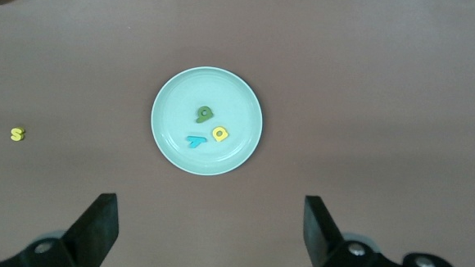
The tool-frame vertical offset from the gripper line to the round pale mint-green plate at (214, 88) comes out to 0.010 meters up.
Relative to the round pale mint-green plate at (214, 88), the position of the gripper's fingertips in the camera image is lower.
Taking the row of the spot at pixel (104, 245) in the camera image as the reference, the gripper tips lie above it.
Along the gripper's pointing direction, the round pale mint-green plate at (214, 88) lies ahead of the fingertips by 0.415 meters.
